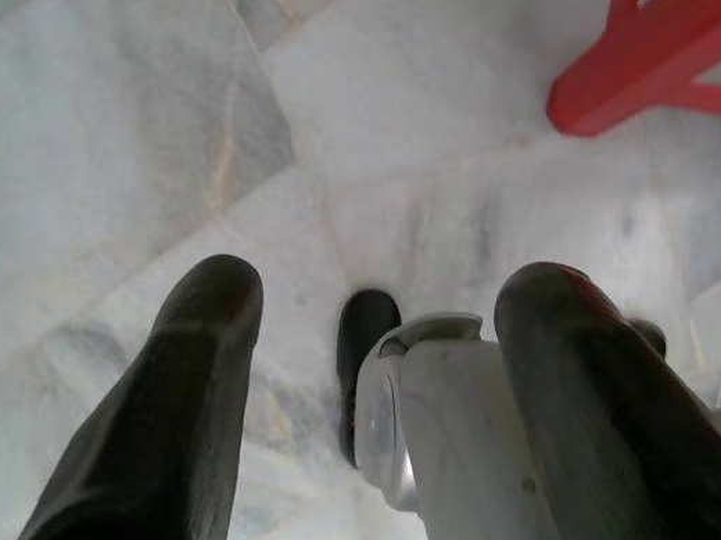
| distant one of the red stool leg at (x=670, y=46), the point at (x=649, y=233) | The point at (x=649, y=233) |
| the point at (x=97, y=241) camera depth | 64 cm |
| spatial distance the point at (x=649, y=233) to the red stool leg at (x=670, y=46) | 25 cm |
| the point at (x=297, y=234) depth value | 65 cm |
| the point at (x=462, y=99) camera distance | 67 cm |
| estimated depth of the point at (x=442, y=85) | 67 cm |
| distance from the point at (x=223, y=117) to the point at (x=462, y=99) | 28 cm |
